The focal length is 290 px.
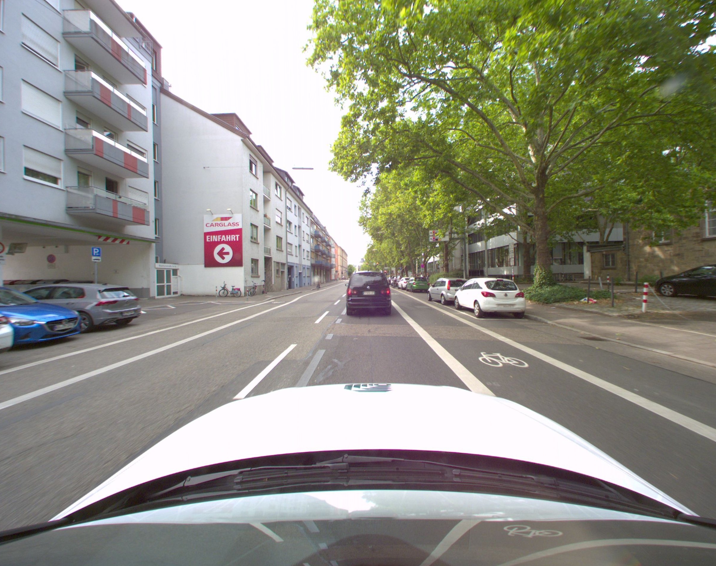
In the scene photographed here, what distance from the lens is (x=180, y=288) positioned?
22.5 metres

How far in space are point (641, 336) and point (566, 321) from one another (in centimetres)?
222

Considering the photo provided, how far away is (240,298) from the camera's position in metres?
21.6

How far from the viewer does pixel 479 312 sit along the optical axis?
34.4 ft

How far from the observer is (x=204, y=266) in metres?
22.4

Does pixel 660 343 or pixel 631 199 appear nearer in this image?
pixel 660 343

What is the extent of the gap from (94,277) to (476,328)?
78.8 feet

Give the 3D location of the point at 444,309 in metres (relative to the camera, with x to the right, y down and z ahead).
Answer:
(3.94, 1.18, 13.07)

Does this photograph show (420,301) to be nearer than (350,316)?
No

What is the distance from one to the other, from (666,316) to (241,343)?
1245 cm

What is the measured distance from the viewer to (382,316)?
10628 mm

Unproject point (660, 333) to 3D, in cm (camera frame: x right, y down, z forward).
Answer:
(755, 124, 707)

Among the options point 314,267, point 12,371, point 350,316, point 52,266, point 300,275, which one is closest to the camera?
point 12,371

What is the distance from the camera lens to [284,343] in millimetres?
6705

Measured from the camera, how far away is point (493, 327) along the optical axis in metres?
8.49

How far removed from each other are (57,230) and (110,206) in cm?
235

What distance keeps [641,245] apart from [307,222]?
41.4 metres

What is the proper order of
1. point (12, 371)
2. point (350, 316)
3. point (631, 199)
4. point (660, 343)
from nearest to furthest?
point (12, 371) < point (660, 343) < point (350, 316) < point (631, 199)

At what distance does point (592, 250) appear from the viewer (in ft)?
95.8

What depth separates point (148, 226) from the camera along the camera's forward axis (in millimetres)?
19477

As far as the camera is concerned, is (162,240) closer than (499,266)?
Yes

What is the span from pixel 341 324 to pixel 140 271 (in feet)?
57.7

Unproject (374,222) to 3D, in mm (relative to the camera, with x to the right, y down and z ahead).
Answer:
(2718, -10260, 49087)
